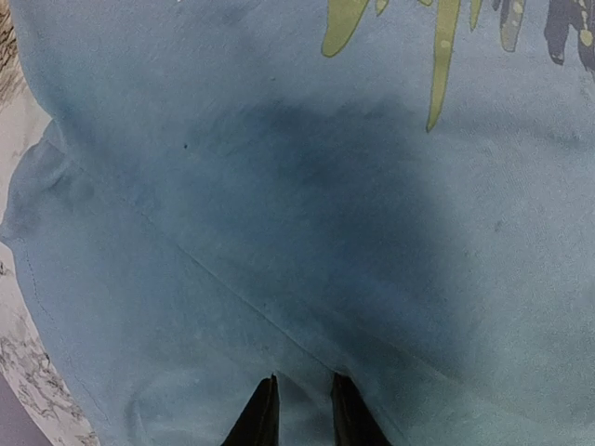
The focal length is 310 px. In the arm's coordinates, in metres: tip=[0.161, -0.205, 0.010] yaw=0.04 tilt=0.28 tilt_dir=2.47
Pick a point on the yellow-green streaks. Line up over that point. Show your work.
Yellow-green streaks: pixel (444, 56)
Going straight down, the gripper lands at: (306, 392)
Offset right in the image ≈ 0.035 m
Offset up in the image ≈ 0.099 m
Image right, in the arm's axes = (cos(yaw), sin(yaw)) = (cos(0.04), sin(0.04)) = (0.999, 0.040)
Image up, in the arm's axes = (-sin(yaw), cos(yaw)) = (-0.040, 0.999)
Move = offset right × image right + offset up × image up = 0.035 × (0.999, 0.040) + 0.099 × (-0.040, 0.999) = (0.031, 0.100) m
Goal = tip + move = (0.161, -0.205) + (0.031, 0.100) = (0.192, -0.105) m
Length of the move = √(0.031² + 0.100²) = 0.105 m
Lined up already (within 0.02 m)? 0.105 ≥ 0.02, so no
